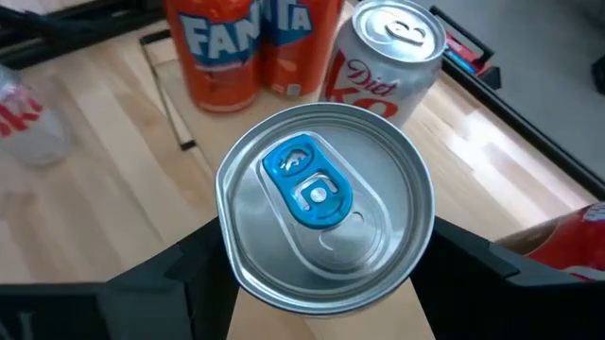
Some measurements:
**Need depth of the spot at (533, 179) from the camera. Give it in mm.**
469

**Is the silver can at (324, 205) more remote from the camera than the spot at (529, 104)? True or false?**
false

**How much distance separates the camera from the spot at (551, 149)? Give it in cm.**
48

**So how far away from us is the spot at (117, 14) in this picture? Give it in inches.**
20

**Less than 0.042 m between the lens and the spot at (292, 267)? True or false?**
false

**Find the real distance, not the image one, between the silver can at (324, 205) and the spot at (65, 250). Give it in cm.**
38

